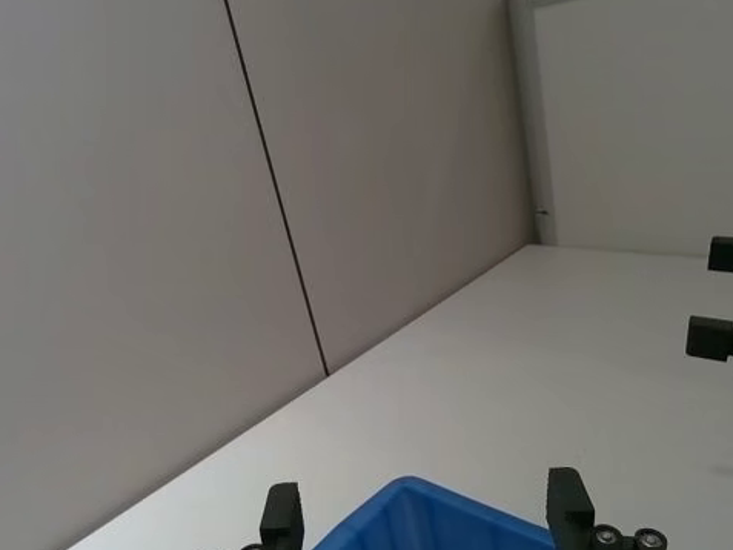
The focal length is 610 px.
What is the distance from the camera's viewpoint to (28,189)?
0.44 m

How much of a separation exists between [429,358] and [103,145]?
376 millimetres

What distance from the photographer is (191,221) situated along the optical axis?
53.5cm

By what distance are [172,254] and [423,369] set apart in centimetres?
27.6

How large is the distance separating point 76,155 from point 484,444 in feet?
1.29

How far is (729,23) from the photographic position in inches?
24.40

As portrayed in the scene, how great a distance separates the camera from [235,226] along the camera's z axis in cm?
56.6

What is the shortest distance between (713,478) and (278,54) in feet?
1.67

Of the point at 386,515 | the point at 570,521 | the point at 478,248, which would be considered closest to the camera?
the point at 570,521

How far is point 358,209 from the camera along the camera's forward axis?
671 millimetres

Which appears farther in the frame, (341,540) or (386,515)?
(386,515)

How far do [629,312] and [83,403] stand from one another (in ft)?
1.78

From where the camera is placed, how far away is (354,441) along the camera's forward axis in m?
0.54

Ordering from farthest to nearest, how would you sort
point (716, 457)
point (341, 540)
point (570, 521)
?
1. point (716, 457)
2. point (341, 540)
3. point (570, 521)

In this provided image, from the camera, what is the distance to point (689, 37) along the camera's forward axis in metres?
0.65

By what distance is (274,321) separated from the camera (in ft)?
2.00

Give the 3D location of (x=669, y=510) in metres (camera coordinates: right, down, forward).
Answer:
(0.203, 0.158, 0.391)

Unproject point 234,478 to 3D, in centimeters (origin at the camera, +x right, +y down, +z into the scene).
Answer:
(-11.5, 17.7, 52.6)

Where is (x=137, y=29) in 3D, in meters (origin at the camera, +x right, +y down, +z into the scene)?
(-0.180, -0.193, 0.488)

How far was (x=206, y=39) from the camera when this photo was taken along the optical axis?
529 millimetres

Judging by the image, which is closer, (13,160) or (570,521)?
(570,521)

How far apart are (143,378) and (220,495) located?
4.65 inches

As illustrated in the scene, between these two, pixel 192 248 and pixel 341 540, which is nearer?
pixel 341 540
